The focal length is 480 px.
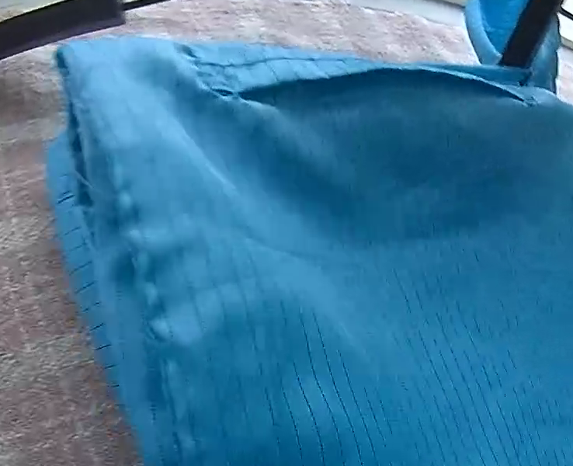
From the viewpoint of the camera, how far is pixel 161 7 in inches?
7.46

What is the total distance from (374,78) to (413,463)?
0.357 ft

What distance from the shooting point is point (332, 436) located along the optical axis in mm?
94

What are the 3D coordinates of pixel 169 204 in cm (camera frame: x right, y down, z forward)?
(-2.4, -0.6, 9.6)

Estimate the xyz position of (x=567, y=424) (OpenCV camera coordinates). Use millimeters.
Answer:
(99, 62, 135)

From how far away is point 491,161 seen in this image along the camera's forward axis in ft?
0.511

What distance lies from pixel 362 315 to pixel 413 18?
22.9 cm

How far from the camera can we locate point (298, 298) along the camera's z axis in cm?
10.2

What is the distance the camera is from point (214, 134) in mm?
114

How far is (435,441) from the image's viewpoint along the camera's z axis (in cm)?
11.0

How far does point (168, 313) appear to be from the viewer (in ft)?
0.285

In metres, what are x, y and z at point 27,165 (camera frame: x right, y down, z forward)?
(-0.076, -0.024, 0.127)

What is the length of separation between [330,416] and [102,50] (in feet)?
0.344

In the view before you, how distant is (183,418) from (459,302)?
0.090m

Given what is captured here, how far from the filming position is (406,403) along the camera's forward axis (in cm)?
11.0

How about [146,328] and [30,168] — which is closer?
[146,328]

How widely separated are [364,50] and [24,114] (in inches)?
6.48

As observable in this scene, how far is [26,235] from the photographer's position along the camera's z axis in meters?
0.117

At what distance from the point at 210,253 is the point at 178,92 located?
4.4 cm

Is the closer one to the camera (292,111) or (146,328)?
(146,328)

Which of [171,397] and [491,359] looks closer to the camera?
[171,397]
